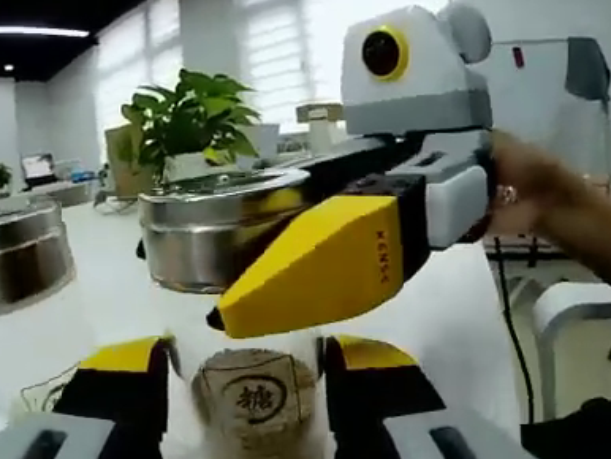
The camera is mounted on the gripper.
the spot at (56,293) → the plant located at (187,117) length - 31in.
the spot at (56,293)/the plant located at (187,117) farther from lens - The plant located at (187,117).
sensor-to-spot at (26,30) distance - 82in.
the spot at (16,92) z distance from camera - 128in.
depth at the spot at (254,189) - 3in.
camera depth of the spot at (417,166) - 4in.
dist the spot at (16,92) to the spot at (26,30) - 71in.
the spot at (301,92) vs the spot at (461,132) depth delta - 87in.
